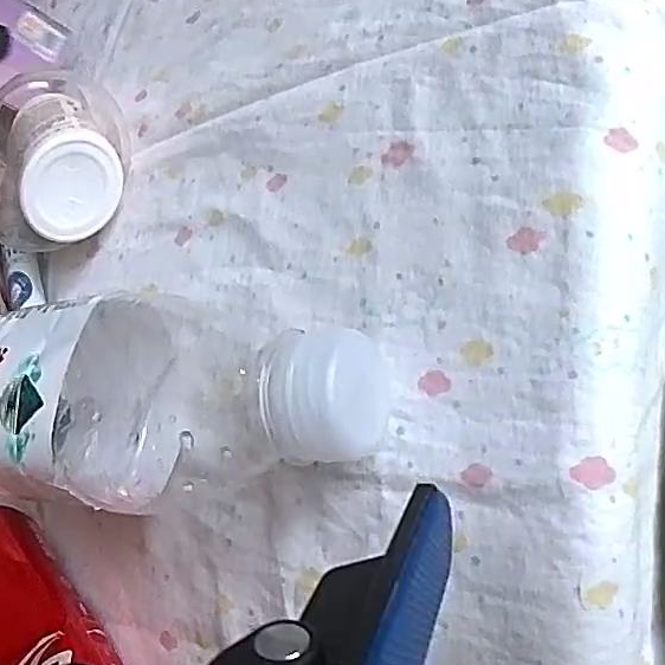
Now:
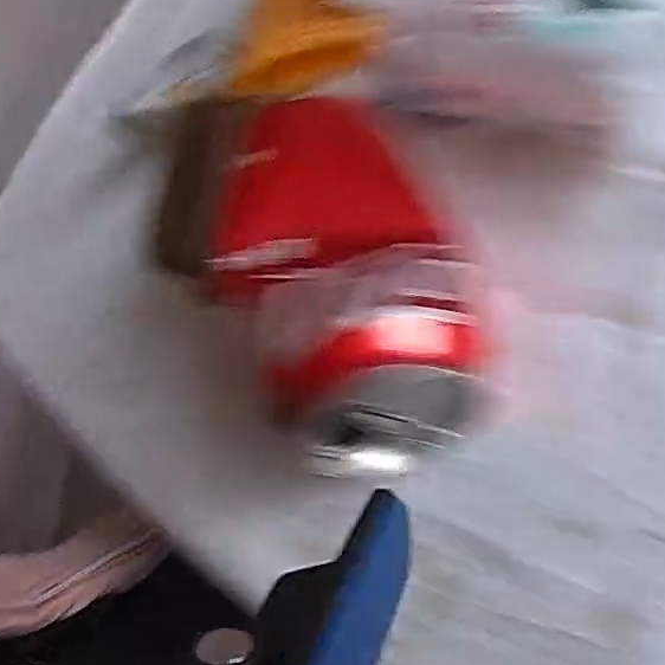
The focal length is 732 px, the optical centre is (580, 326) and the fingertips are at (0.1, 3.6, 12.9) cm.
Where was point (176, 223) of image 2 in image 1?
out of view
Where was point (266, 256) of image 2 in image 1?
out of view
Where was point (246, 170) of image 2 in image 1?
out of view
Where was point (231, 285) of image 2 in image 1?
out of view
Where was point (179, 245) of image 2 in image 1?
out of view
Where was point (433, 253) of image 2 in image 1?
[69, 631]
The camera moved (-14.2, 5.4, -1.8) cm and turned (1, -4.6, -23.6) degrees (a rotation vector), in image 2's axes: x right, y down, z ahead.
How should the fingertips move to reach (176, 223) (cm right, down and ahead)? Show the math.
In image 1: out of view, so can't triangulate
Depth ≈ 20.1 cm
Right of the camera ≈ -12.6 cm
Down from the camera ≈ -3.2 cm
Offset = (right, down, depth) - fingertips = (-12.6, -3.2, 20.1) - (0.1, 3.6, 12.9) = (-12.7, -6.8, 7.2) cm
Between the fingers? no
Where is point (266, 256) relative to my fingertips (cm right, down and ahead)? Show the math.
In image 1: out of view, so can't triangulate
Depth ≈ 18.8 cm
Right of the camera ≈ -8.7 cm
Down from the camera ≈ -2.0 cm
Offset = (right, down, depth) - fingertips = (-8.7, -2.0, 18.8) - (0.1, 3.6, 12.9) = (-8.8, -5.6, 5.9) cm
Between the fingers? no
